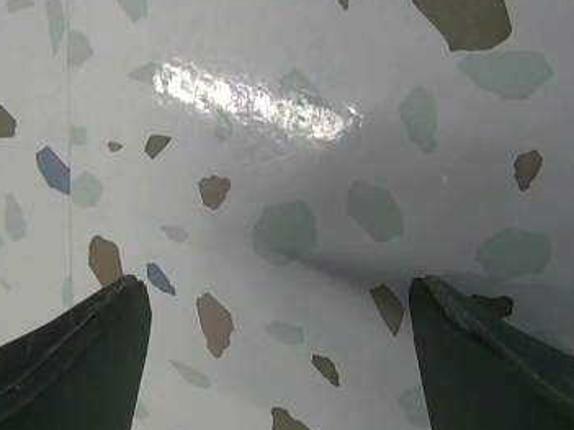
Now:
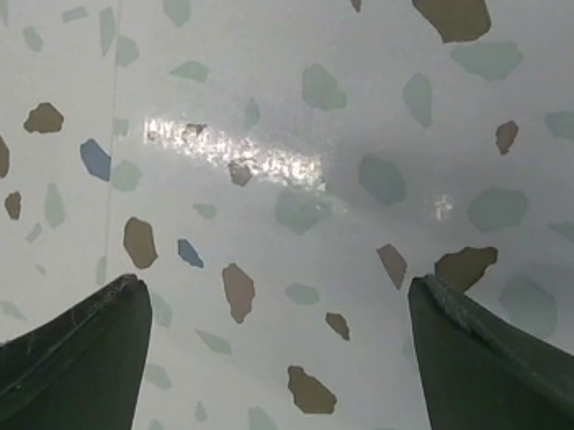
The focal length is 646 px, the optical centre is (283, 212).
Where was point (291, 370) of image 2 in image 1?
[275, 411]
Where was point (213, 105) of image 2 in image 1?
[178, 114]
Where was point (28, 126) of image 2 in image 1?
out of view
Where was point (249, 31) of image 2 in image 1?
[216, 29]
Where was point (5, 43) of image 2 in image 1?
out of view
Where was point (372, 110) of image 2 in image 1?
[363, 129]
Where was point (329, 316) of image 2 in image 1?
[316, 358]
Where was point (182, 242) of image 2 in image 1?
[151, 266]
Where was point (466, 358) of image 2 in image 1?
on the gripper
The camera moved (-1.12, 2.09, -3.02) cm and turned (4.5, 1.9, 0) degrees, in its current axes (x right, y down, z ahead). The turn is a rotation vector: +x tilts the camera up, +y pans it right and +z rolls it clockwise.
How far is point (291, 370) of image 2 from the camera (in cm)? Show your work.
In image 1: (275, 411)
Lens distortion: small
Without the rotation = (275, 411) rotated by (-4.5, -1.9, 0) degrees = (253, 468)
Parallax in y = 468 - 370 = 98 px
Pixels from centre = 468 - 212 = 256 px
Depth = (focal length · move down - pixels from centre · move ahead) / parallax = (646 · 2.09 - 256 · (-3.02)) / 98 = (1350.14 - (-773.12)) / 98 = 2123.26 / 98 = 21.7 cm
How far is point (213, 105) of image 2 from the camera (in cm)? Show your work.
In image 1: (178, 114)
Lens distortion: small
Without the rotation = (178, 114) rotated by (-4.5, -1.9, 0) degrees = (157, 165)
Parallax in y = 165 - 105 = 60 px
Pixels from centre = 165 - 212 = -47 px
Depth = (focal length · move down - pixels from centre · move ahead) / parallax = (646 · 2.09 - (-47) · (-3.02)) / 60 = (1350.14 - 141.94) / 60 = 1208.2 / 60 = 20.1 cm
